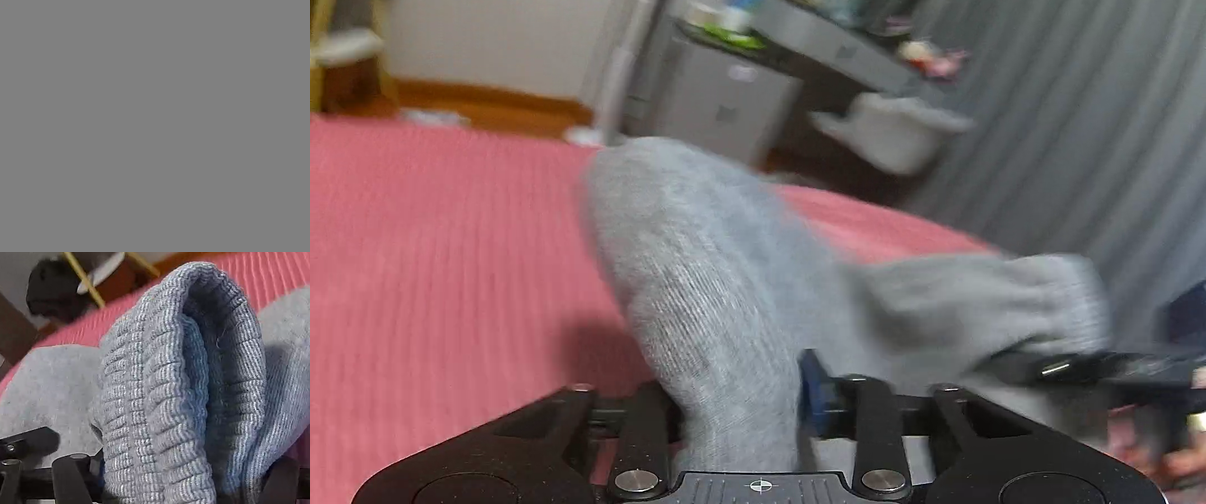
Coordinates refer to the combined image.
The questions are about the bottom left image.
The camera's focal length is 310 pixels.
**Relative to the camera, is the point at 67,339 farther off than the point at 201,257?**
No.

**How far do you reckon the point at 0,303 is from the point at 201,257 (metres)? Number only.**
2.06

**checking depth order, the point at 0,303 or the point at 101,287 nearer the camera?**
point at 101,287

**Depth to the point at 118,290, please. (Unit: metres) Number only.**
2.00

